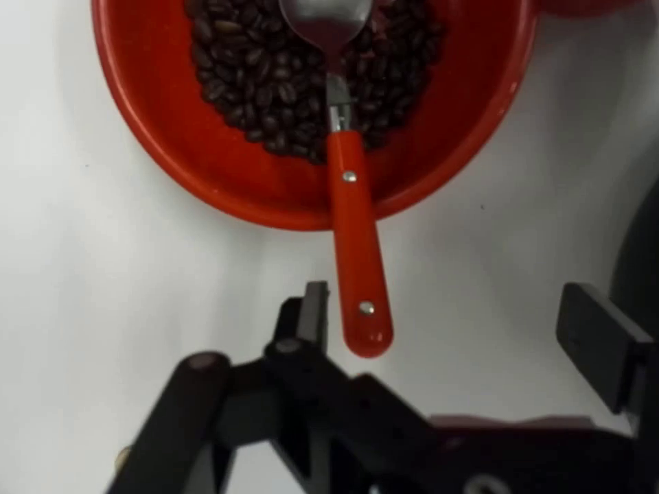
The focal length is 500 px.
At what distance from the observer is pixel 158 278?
0.884ft

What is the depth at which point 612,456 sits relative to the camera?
86 mm

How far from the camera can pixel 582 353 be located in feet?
0.481

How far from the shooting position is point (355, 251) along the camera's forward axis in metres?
0.162

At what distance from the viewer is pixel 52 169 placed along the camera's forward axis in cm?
26.3

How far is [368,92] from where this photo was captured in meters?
0.226

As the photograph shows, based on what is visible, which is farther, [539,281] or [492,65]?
[539,281]

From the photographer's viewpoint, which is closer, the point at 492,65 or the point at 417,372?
the point at 492,65

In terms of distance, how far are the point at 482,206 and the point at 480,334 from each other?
2.60 inches

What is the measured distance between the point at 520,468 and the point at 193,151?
17.5 cm

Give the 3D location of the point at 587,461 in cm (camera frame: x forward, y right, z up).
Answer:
(8.6, 4.5, -3.8)

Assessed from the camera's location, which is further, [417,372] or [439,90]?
[417,372]

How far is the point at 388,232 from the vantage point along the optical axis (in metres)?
0.250

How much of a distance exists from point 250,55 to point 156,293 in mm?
132

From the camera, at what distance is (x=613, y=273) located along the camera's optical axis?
23.6 cm

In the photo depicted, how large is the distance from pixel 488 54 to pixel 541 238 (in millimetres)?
94

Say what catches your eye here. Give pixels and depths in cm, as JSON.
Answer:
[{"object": "spoon", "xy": [351, 199], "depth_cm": 17.4}, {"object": "orange bowl", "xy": [252, 189], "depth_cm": 21.7}]

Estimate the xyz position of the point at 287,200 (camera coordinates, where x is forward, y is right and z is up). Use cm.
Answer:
(21.7, -1.8, 2.0)
